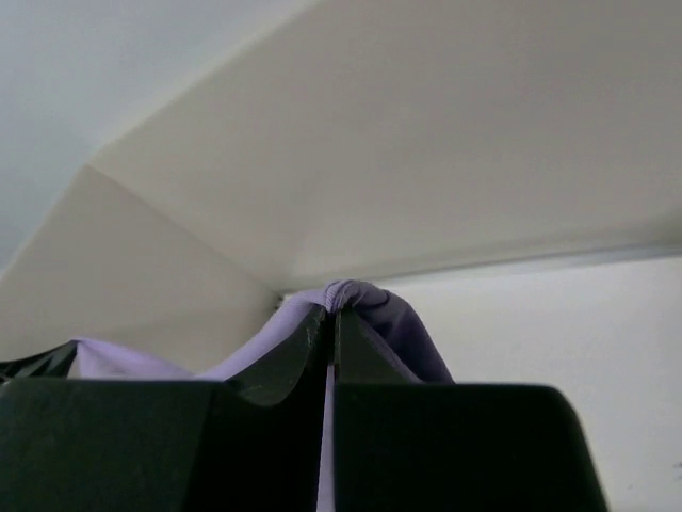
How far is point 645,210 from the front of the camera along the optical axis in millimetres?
587

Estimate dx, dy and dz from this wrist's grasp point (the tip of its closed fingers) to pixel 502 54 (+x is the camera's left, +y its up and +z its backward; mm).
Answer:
(-166, 228, -288)

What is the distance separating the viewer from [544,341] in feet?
2.167

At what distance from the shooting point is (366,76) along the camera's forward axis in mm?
498

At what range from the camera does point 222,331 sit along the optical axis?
1024 millimetres

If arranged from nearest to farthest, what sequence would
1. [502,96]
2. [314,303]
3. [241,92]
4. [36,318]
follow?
1. [314,303]
2. [502,96]
3. [241,92]
4. [36,318]

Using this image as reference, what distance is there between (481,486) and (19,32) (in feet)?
2.679

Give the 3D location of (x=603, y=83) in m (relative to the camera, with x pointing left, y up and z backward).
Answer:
(-0.269, 0.180, -0.439)

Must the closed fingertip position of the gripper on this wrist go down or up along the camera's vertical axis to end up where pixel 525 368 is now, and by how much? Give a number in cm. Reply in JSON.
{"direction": "down", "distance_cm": 16.3}

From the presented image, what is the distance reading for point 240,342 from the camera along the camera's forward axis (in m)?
1.058

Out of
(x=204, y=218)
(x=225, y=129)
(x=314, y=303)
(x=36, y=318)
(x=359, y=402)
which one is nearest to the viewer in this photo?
(x=359, y=402)

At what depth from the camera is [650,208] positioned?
0.581m

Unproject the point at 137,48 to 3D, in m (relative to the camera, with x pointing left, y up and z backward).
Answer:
(0.294, 0.283, -0.573)

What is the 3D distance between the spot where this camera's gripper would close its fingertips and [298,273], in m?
0.885

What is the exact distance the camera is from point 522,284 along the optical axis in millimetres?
738

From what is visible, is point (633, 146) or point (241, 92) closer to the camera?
point (633, 146)

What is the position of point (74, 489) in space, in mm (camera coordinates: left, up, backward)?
(19, -17, -29)

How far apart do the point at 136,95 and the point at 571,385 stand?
2.590ft

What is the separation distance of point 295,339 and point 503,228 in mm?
649

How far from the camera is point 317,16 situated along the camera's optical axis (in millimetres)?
450

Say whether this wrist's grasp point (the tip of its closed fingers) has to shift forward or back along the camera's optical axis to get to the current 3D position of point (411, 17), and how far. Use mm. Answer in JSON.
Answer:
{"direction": "forward", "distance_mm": 276}

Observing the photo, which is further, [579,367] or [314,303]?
[579,367]

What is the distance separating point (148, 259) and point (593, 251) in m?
0.867

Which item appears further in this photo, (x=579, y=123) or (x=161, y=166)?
(x=161, y=166)

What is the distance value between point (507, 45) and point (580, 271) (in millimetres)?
420

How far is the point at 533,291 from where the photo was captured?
717 mm

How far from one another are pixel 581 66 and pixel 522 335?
420 millimetres
